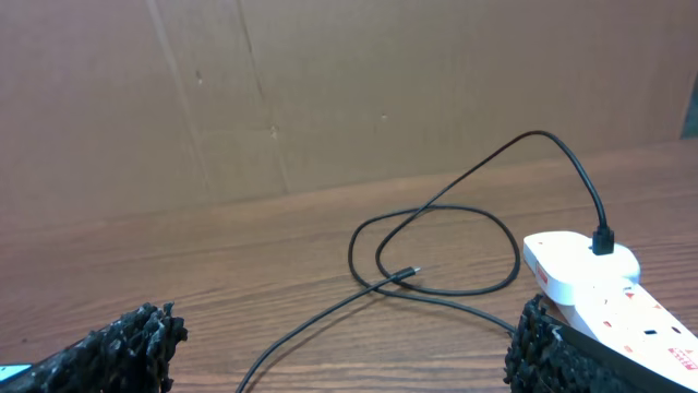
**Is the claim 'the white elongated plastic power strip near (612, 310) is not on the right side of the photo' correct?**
No

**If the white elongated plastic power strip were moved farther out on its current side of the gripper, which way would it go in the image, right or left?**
Right

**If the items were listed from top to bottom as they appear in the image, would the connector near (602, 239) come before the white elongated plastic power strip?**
Yes

